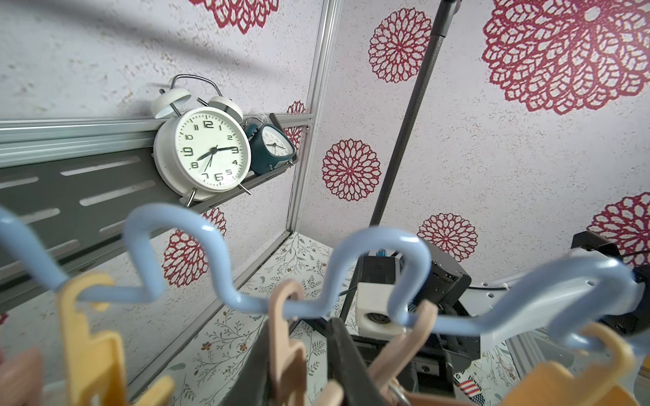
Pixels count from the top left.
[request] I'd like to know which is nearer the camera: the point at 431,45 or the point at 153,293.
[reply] The point at 153,293
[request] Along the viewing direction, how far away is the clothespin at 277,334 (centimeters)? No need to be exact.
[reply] 7 centimetres
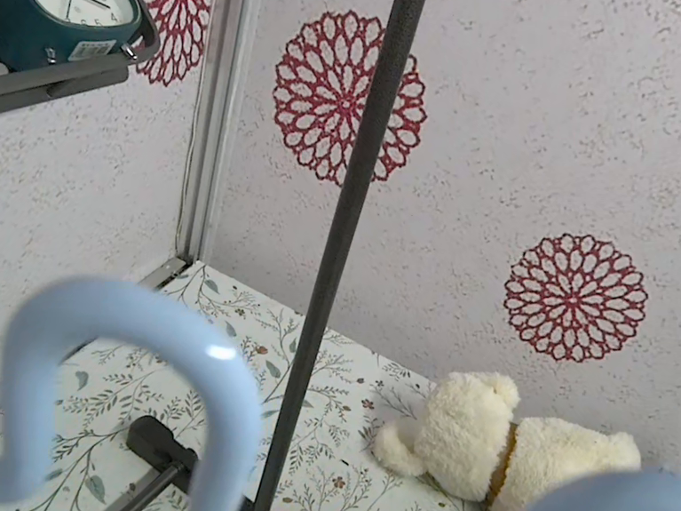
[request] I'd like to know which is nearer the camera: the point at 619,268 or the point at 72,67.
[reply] The point at 72,67
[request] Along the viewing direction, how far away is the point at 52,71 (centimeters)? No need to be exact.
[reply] 39 centimetres
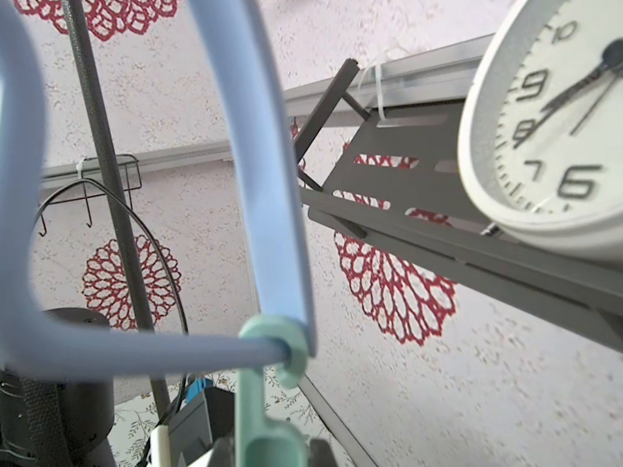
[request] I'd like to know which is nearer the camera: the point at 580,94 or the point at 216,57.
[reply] The point at 216,57
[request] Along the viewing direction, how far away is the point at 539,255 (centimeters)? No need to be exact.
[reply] 12 centimetres
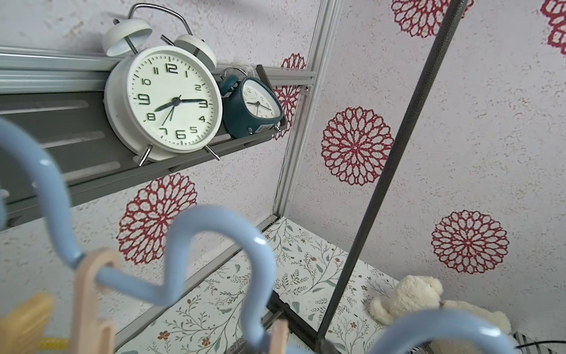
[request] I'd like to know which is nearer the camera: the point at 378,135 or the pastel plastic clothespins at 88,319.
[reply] The pastel plastic clothespins at 88,319
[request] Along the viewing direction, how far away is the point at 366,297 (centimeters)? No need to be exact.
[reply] 67 centimetres
